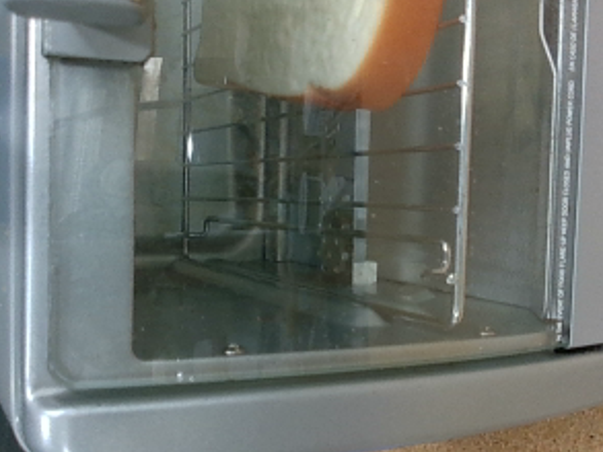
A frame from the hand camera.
Of the surface at column 556, row 116 and the surface at column 52, row 231, which sits deeper in the scene?
=> That would be the surface at column 556, row 116.
How far into the scene is the surface at column 581, row 227, counting from the camera?
=> It's roughly 206 millimetres from the lens.
is the surface at column 346, row 377 more distant from the lens than the surface at column 56, row 448
Write 1 for yes and 0 for no.
=> 1
Work out how far the surface at column 585, row 130 is from the camera's viewpoint.
=> 205 millimetres from the camera.
From where this photo was taken, how far away is the surface at column 79, row 383?
=> About 146 millimetres.
Give an estimate of the distance between the surface at column 585, row 130 and the surface at column 556, row 116.
=> Approximately 10 millimetres.
